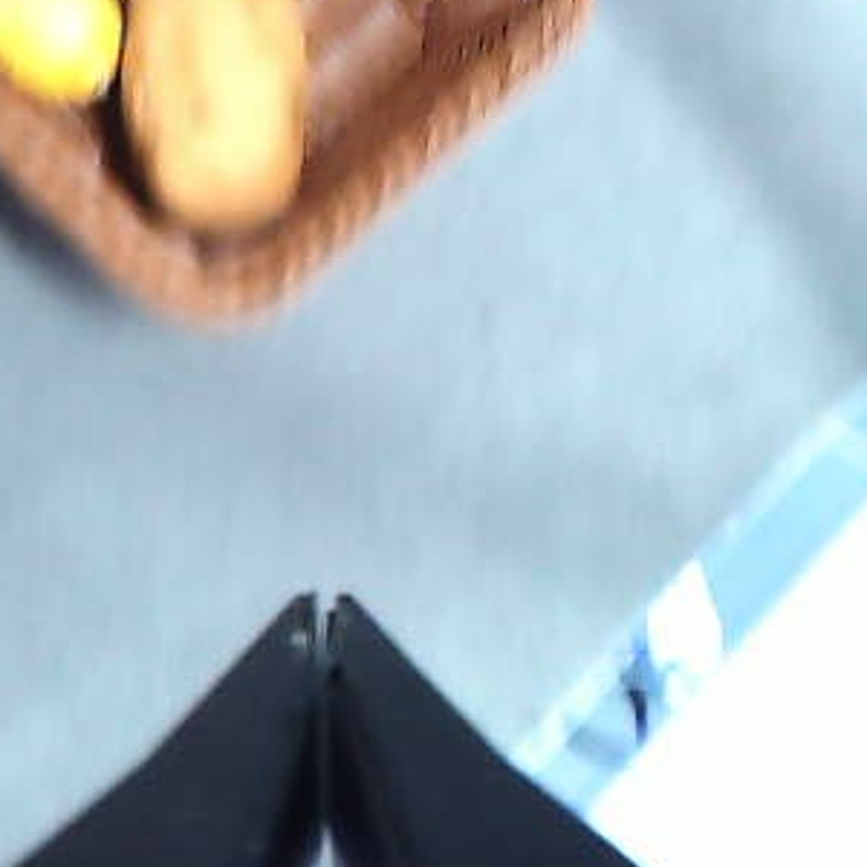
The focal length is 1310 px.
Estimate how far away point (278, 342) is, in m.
0.48
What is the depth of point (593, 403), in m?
0.52
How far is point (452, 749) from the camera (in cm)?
9.6
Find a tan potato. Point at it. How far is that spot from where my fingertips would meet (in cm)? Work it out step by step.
Where the fingertips would meet: at (321, 639), depth ≈ 13.3 cm
Tan potato: at (215, 62), depth ≈ 42.2 cm
Forward = object depth − fingertip depth = 42.2 − 13.3 = 28.9 cm
Right of the fingertips ≈ -3.4 cm
Down from the fingertips ≈ -12.8 cm
Straight-line distance = √(forward² + right² + down²) = √(28.9² + (-3.4)² + (-12.8)²) = 31.8 cm
